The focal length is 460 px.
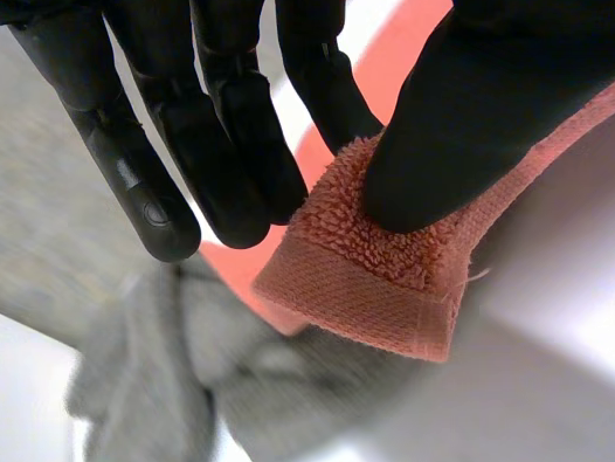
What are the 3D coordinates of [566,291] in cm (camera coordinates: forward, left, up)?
(20.3, -11.4, -2.7)

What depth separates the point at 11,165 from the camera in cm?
57.3

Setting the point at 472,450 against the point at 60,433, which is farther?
the point at 60,433

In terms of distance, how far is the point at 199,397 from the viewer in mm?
299

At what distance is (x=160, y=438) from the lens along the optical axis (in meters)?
0.29

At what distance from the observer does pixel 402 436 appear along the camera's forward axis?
20.7 centimetres

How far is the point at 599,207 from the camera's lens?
8.56 inches

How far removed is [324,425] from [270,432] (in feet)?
0.12

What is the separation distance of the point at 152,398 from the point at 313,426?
0.469 feet

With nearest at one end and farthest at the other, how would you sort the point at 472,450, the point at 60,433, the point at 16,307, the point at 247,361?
the point at 472,450, the point at 247,361, the point at 60,433, the point at 16,307

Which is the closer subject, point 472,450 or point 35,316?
point 472,450

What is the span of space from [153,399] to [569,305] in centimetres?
26.5

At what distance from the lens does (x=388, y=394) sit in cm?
22.0

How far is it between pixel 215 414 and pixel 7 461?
27.0 centimetres

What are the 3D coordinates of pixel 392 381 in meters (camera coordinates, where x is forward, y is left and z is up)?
(0.221, -0.041, -0.074)

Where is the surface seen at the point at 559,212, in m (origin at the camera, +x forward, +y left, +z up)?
(0.228, -0.123, 0.009)

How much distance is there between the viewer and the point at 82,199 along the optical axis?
618mm

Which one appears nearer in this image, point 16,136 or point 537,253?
point 537,253

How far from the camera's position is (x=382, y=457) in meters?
0.21

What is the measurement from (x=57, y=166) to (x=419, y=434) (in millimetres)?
573

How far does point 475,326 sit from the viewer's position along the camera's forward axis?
219 mm

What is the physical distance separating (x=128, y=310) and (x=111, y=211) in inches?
12.00

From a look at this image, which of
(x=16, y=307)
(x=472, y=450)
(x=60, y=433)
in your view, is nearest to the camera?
(x=472, y=450)
